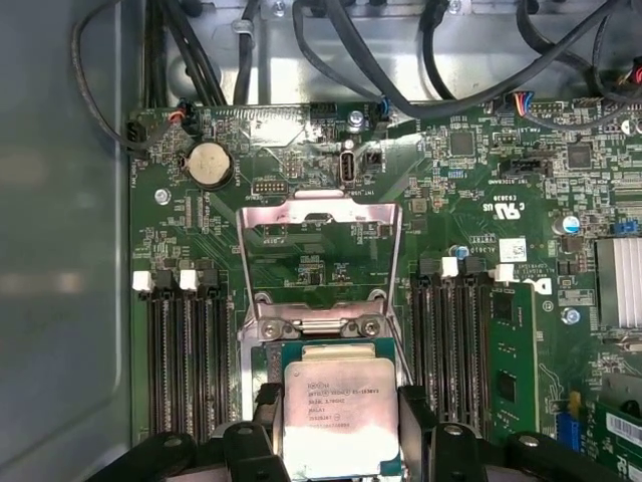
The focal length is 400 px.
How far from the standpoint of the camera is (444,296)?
0.187 meters

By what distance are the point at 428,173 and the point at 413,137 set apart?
0.019 meters

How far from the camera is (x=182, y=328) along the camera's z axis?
186mm

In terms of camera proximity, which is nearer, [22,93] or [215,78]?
[22,93]

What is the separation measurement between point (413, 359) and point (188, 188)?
0.135m

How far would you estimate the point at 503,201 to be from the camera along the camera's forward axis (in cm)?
19.3

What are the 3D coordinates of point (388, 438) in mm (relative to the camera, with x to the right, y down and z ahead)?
(27, 73, 150)

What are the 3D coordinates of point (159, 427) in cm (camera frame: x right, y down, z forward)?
(-7.4, 8.5, 18.4)

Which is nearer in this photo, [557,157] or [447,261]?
[447,261]

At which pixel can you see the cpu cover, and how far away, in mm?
(321,210), 188 mm

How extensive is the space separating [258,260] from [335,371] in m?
0.066

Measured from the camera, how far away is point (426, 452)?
11.1cm

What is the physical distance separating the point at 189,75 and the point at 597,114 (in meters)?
0.208

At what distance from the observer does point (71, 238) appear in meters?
0.150

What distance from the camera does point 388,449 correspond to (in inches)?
5.90

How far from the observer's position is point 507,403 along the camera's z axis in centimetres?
17.1

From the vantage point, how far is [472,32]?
0.212 meters

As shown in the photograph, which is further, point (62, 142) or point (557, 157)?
point (557, 157)
